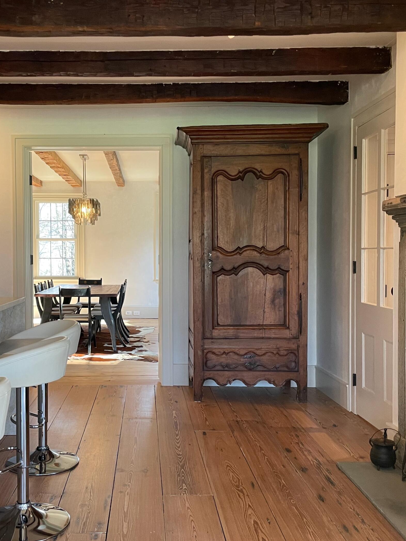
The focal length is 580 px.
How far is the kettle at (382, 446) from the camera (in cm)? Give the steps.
Edge pixels: (384, 428), (384, 468)
Real span ≈ 21.9 cm
Span in the image = 468 − 428 = 40 px
Depth = focal length × real span / span in the image = 580 × 21.9 / 40 = 317.6 cm
